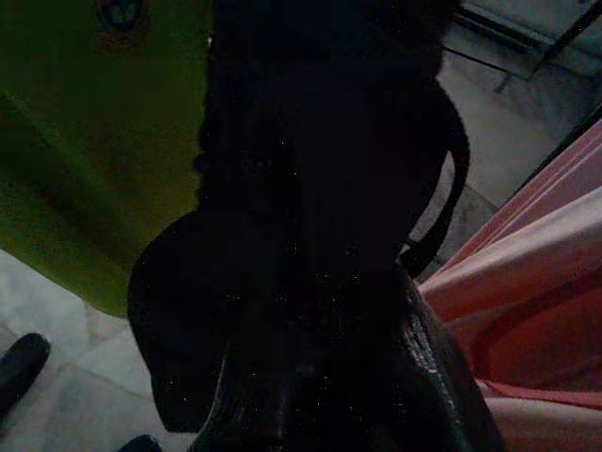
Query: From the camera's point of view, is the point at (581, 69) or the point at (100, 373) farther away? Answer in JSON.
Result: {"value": "point at (581, 69)"}
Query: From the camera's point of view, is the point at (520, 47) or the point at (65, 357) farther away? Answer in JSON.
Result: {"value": "point at (520, 47)"}
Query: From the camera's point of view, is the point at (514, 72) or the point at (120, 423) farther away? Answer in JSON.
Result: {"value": "point at (514, 72)"}
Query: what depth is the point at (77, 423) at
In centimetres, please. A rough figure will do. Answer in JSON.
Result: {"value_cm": 65}
